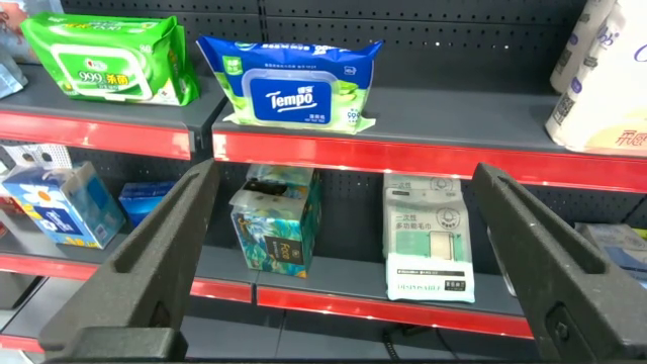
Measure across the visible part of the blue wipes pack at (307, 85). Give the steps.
Physical size ~ 18.0 cm
Endpoints: (219, 82), (368, 88)
Size in the image = sqrt((368 - 219)**2 + (88 - 82)**2) = 149 px
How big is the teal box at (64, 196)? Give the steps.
Physical size ~ 20.4 cm
Endpoints: (41, 167), (105, 246)
Size in the image = sqrt((105 - 41)**2 + (246 - 167)**2) = 102 px
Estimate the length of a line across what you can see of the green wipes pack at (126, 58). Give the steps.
Physical size ~ 19.5 cm
Endpoints: (37, 56), (189, 61)
Size in the image = sqrt((189 - 37)**2 + (61 - 56)**2) = 152 px
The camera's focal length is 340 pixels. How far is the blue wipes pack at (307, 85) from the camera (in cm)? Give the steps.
Depth = focal length * physical size / size in the image = 340 * 18.0 / 149 = 41.1 cm
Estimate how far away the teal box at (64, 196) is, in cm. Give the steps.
Depth = focal length * physical size / size in the image = 340 * 20.4 / 102 = 68.0 cm
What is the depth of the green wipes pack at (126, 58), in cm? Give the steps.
Depth = focal length * physical size / size in the image = 340 * 19.5 / 152 = 43.6 cm
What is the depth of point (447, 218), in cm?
70.2
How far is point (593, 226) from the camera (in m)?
0.78
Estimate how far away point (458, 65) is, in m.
0.58
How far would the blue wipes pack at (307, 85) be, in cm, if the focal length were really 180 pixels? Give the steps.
Depth = focal length * physical size / size in the image = 180 * 18.0 / 149 = 21.7 cm
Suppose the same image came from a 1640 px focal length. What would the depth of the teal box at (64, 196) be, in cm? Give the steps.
Depth = focal length * physical size / size in the image = 1640 * 20.4 / 102 = 328.0 cm
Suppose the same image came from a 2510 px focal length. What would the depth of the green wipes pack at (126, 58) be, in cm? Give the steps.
Depth = focal length * physical size / size in the image = 2510 * 19.5 / 152 = 322.0 cm
